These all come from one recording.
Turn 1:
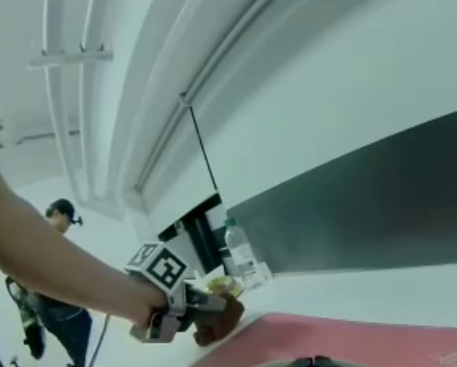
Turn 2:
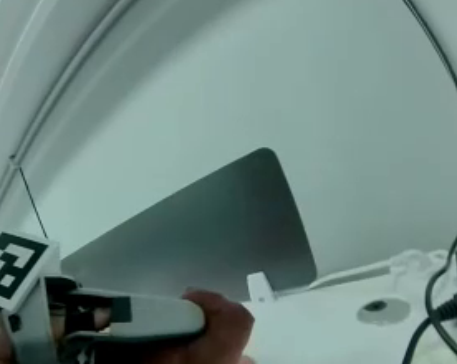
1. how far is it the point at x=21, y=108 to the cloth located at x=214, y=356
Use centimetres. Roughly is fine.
~138 cm
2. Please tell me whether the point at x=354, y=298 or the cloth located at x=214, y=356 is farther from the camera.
The point at x=354, y=298 is deeper.
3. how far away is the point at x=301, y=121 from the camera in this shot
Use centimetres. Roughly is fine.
Approximately 67 cm.
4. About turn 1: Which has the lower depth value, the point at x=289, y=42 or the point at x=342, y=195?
The point at x=342, y=195 is nearer the lens.
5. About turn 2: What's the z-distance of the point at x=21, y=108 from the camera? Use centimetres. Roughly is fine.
Estimated at 100 cm.
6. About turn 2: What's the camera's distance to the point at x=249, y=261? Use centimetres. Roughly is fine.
Around 45 cm.
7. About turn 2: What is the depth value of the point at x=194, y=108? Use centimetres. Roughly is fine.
78 cm from the camera.
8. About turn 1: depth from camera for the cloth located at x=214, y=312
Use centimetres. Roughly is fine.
44 cm, roughly.
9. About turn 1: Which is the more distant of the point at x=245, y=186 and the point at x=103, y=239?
The point at x=103, y=239, by depth.
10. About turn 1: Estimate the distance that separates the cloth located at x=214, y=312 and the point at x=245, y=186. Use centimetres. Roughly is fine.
80 cm
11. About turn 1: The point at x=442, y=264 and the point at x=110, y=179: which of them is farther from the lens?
The farther one is the point at x=110, y=179.
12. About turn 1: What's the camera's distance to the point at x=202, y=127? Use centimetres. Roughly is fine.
Approximately 145 cm.
